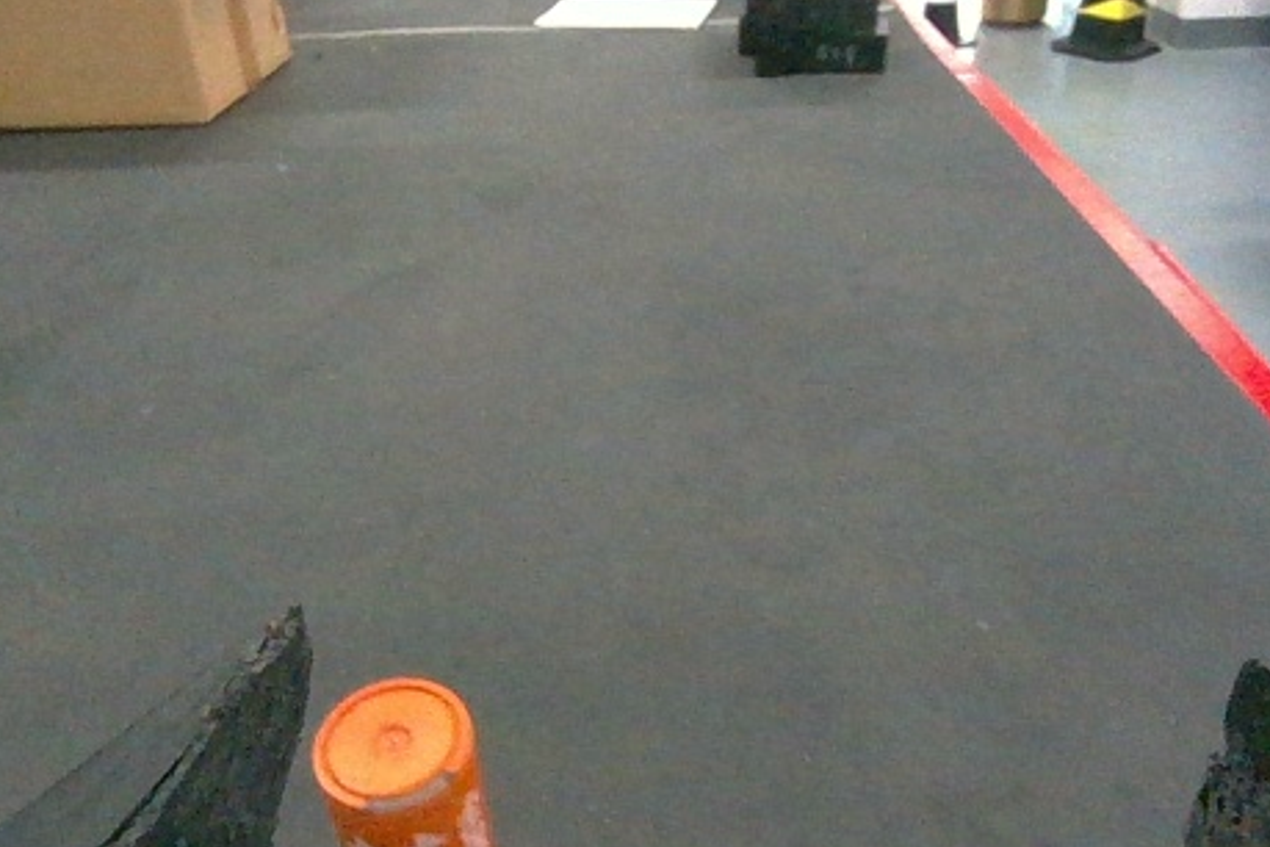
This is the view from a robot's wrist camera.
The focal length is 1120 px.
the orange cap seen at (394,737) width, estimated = 4.4 centimeters
